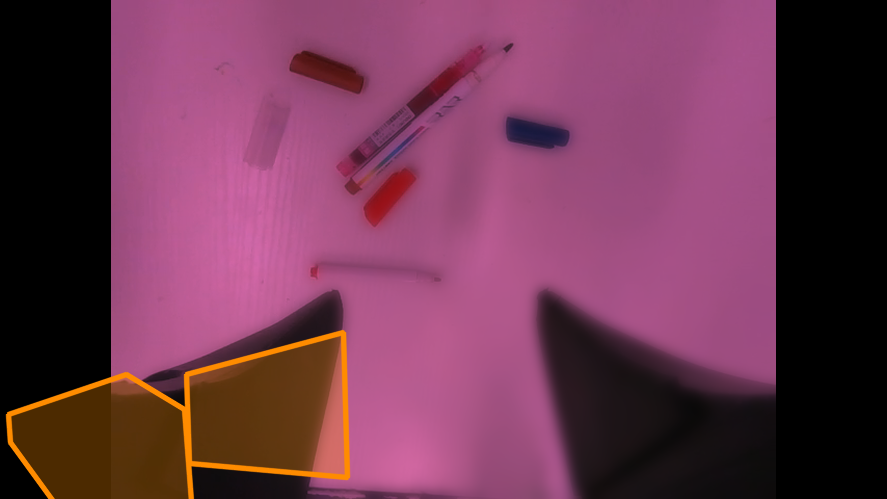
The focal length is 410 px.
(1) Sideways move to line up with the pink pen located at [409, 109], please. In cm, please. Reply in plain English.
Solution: The arm's lateral step to align the jaws with the pink pen located at [409, 109] is 2 centimetres left.
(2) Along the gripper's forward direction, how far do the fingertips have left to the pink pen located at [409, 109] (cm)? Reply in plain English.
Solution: Along where the gripper points, the separation between its tips and the pink pen located at [409, 109] is 14 centimetres.
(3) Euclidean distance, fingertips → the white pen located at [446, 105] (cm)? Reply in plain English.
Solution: Right now, the white pen located at [446, 105] is 14 centimetres from the gripper tips.
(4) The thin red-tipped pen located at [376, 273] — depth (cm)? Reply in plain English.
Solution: The z-distance from the camera to the thin red-tipped pen located at [376, 273] is 28 centimetres.
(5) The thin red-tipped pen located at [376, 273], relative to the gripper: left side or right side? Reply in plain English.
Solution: Relative to my fingers, the thin red-tipped pen located at [376, 273] is on my left.
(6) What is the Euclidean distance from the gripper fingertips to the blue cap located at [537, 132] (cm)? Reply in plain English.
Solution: The distance from the fingertips to the blue cap located at [537, 132] is 15 centimetres.
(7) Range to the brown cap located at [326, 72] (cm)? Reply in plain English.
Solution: The depth of the brown cap located at [326, 72] is 24 centimetres.
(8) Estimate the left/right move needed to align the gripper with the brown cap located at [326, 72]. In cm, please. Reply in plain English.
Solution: The horizontal offset in the image from the tool tip to the brown cap located at [326, 72] is 7 centimetres left.
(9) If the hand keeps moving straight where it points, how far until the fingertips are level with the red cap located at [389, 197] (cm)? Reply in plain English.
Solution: The approach-axis offset between the TCP and the red cap located at [389, 197] is 11 centimetres.
